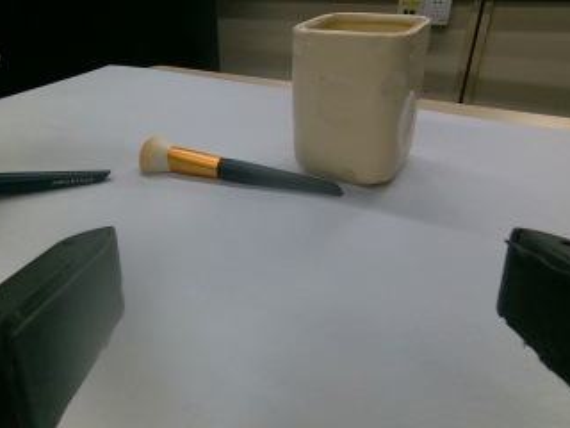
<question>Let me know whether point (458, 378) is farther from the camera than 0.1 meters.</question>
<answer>yes</answer>
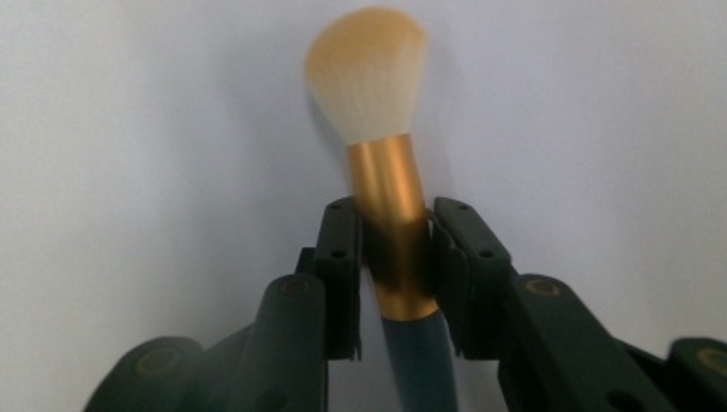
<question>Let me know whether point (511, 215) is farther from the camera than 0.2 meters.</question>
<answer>no</answer>
